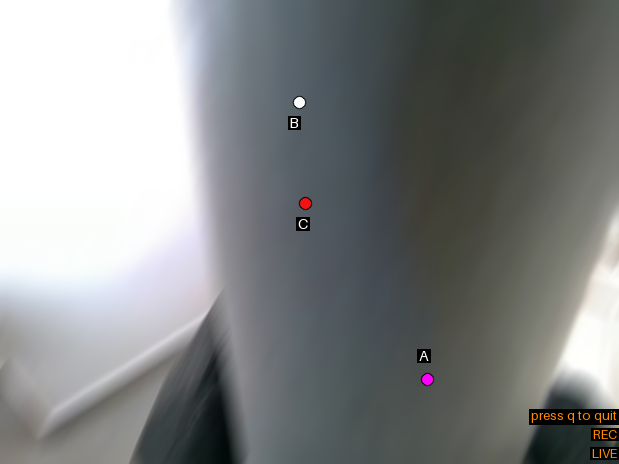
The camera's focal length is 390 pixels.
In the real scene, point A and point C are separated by 3 centimetres, point to point.
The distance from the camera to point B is 5 centimetres.
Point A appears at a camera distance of 6 centimetres.
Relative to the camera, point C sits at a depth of 5 centimetres.
